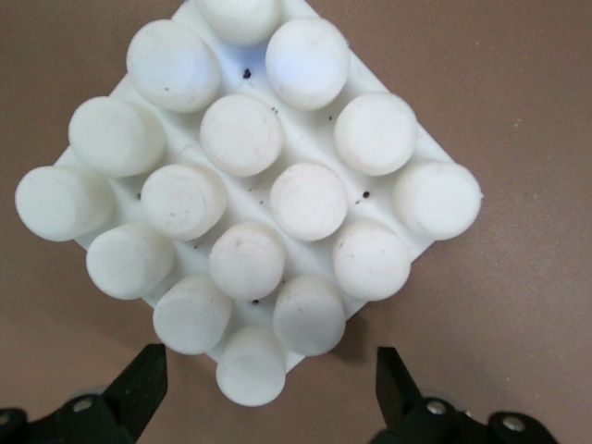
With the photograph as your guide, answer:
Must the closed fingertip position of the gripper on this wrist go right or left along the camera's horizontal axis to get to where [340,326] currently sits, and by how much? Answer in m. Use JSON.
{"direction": "right", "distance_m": 0.027}

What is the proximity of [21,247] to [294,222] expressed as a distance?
121mm

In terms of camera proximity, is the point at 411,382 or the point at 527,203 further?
the point at 527,203

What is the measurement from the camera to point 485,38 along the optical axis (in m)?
0.128

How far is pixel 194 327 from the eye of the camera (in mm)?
133

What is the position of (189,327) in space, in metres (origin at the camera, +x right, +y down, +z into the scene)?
(-0.041, 0.039, 0.133)

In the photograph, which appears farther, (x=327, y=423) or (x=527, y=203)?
(x=327, y=423)

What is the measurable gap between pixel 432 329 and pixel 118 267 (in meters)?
0.128

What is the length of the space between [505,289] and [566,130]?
0.215 feet

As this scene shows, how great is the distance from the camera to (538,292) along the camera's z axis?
0.485ft

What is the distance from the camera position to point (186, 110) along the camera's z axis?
12.4cm

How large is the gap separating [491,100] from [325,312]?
3.95 inches

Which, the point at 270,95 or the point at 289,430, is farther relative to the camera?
the point at 289,430

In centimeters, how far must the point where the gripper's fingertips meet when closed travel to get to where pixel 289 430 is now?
3.8

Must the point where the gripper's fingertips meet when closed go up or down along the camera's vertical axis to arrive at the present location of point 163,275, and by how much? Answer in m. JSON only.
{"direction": "up", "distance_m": 0.039}

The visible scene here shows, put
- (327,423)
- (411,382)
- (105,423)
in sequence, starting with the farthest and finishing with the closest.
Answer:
1. (327,423)
2. (411,382)
3. (105,423)

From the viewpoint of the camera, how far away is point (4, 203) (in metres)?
0.148

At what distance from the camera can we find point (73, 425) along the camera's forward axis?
96 millimetres

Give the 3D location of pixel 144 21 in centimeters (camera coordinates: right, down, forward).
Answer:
(-5.7, -7.5, 13.2)

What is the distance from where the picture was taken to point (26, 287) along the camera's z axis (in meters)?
0.155

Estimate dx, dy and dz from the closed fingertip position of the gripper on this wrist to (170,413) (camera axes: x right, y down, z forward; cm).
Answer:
(-4.9, 3.0, 0.3)

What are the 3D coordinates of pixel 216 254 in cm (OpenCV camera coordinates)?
(-2.9, 1.1, 12.7)

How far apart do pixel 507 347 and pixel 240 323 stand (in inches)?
4.55

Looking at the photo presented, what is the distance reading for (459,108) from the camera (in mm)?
134

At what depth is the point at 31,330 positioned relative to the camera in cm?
15.9

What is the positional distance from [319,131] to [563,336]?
0.443ft

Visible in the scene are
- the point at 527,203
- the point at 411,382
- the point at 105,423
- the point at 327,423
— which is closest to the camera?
the point at 105,423
